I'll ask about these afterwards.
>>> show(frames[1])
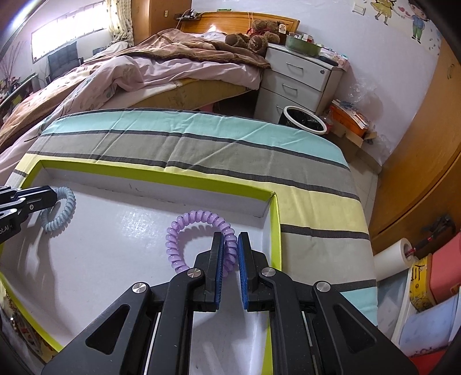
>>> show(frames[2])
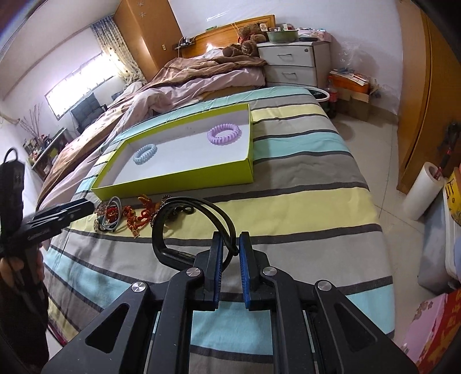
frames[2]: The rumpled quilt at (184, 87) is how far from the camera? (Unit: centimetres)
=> 86.7 cm.
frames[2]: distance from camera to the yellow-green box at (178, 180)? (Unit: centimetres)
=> 20.3 cm.
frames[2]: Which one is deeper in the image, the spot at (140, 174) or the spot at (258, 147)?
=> The spot at (140, 174).
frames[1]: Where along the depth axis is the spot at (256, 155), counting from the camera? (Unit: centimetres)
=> 19.5 cm.
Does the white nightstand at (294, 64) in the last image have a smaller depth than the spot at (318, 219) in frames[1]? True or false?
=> False.
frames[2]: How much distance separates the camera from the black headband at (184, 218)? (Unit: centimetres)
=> 19.2 cm.
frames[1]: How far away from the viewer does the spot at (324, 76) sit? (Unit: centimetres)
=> 66.2 cm.
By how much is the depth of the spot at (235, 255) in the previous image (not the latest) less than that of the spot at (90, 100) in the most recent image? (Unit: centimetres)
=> 161.7 cm.
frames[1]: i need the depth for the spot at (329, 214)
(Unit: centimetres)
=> 15.7 cm.
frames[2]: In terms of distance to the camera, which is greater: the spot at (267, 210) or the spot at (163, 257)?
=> The spot at (267, 210).
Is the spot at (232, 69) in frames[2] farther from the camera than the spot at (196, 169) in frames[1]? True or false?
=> True.
